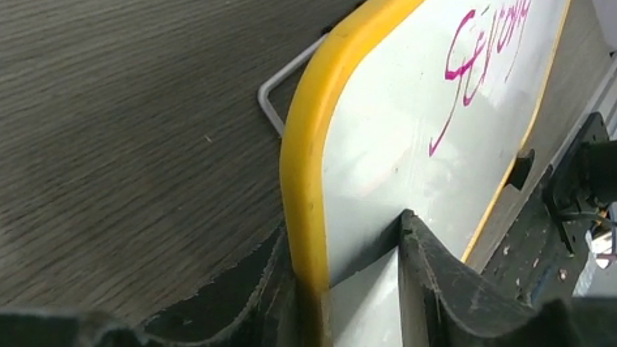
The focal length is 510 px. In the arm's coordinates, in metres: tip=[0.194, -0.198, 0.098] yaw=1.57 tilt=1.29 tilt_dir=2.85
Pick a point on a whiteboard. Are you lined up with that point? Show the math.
Whiteboard: at (415, 105)
Going straight down, the gripper lands at: (200, 248)
Offset right in the picture ≈ -0.016 m (as if seen from straight overhead; perspective puts the point's pixel right of the landing spot)
Offset up in the picture ≈ 0.022 m
Picture right, in the arm's axes = (cos(yaw), sin(yaw)) = (cos(1.57), sin(1.57)) = (0.001, 1.000)
Picture up, in the arm's axes = (-sin(yaw), cos(yaw)) = (-1.000, 0.001)
Move = offset right × picture right + offset up × picture up = -0.016 × (0.001, 1.000) + 0.022 × (-1.000, 0.001) = (-0.022, -0.016) m
Target = tip + move = (0.194, -0.198) + (-0.022, -0.016) = (0.172, -0.214) m
Length of the move = √((-0.022)² + (-0.016)²) = 0.027 m
Lined up (within 0.02 m)? 0.027 ≥ 0.02, so no
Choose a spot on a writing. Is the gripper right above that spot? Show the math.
Writing: at (496, 30)
Going straight down, the gripper lands at: (200, 248)
Offset right in the picture ≈ 0.034 m
Offset up in the picture ≈ 0.064 m
Picture right, in the arm's axes = (cos(yaw), sin(yaw)) = (cos(1.57), sin(1.57)) = (0.001, 1.000)
Picture up, in the arm's axes = (-sin(yaw), cos(yaw)) = (-1.000, 0.001)
Move = offset right × picture right + offset up × picture up = 0.034 × (0.001, 1.000) + 0.064 × (-1.000, 0.001) = (-0.064, 0.034) m
Target = tip + move = (0.194, -0.198) + (-0.064, 0.034) = (0.130, -0.164) m
Length of the move = √((-0.064)² + 0.034²) = 0.072 m
Lined up (within 0.02 m)? 0.072 ≥ 0.02, so no
